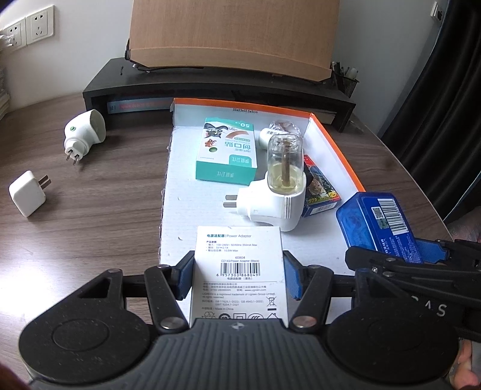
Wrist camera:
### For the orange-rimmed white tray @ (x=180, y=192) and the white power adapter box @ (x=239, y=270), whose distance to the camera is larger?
the orange-rimmed white tray

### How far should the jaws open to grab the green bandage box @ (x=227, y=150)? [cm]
roughly 6.9cm

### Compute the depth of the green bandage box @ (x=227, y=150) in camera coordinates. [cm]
roughly 26.3cm

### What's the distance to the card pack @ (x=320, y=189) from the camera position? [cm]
roughly 27.0cm

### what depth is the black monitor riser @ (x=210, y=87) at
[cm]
roughly 30.3cm

